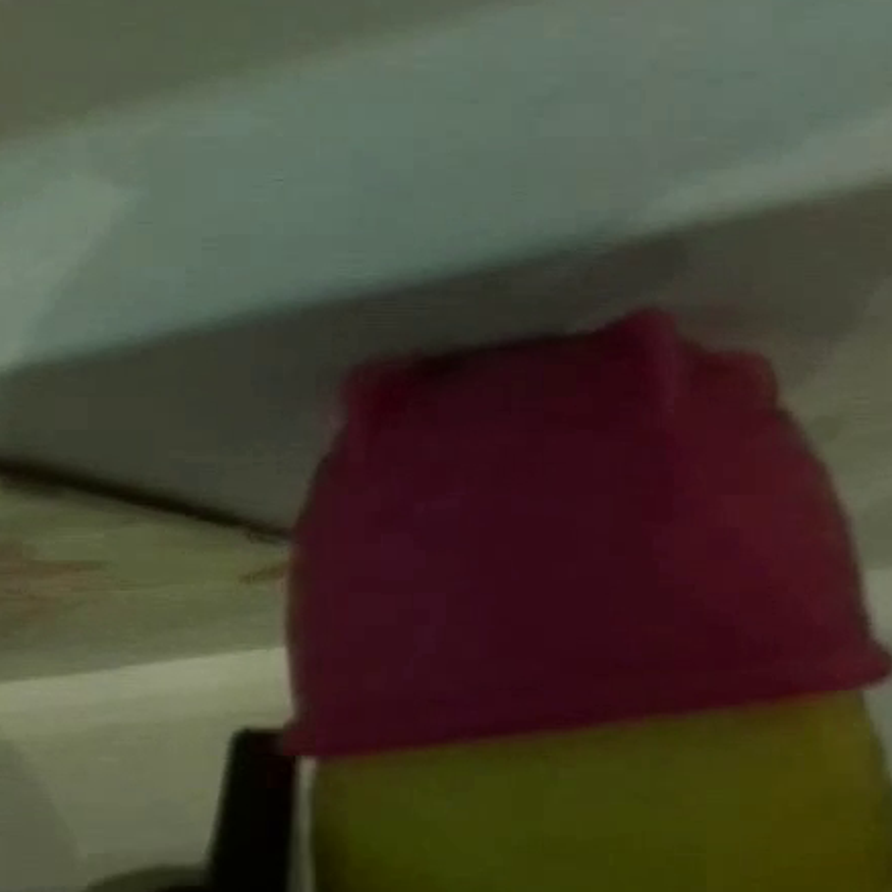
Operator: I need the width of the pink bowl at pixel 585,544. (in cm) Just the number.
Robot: 3.6
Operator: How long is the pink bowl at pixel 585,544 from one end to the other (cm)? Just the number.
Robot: 5.3
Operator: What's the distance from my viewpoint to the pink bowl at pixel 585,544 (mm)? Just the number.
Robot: 131
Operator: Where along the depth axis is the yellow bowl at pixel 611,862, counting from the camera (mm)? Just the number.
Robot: 131
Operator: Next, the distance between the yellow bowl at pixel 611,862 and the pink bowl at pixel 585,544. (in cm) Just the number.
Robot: 2.8
